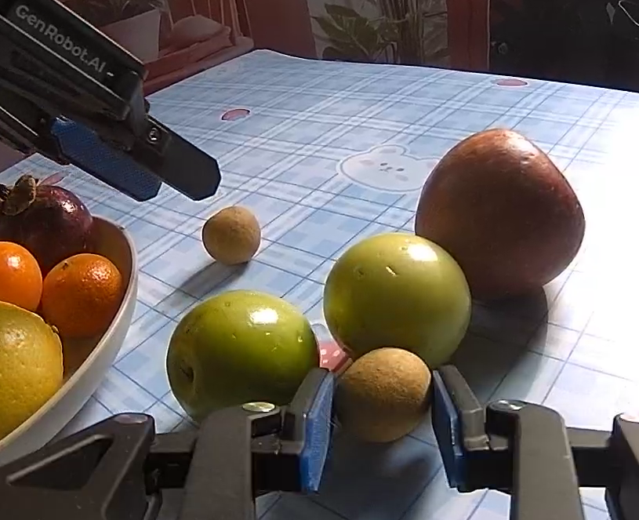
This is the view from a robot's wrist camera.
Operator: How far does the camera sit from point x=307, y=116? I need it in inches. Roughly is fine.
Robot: 17 inches.
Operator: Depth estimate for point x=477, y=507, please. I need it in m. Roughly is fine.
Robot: 0.14 meters.
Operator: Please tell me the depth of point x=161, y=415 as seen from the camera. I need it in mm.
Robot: 199 millimeters.
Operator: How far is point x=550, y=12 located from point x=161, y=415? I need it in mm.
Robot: 1116 millimeters.
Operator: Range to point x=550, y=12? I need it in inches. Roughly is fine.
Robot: 40 inches.
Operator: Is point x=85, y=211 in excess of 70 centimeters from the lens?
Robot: No.
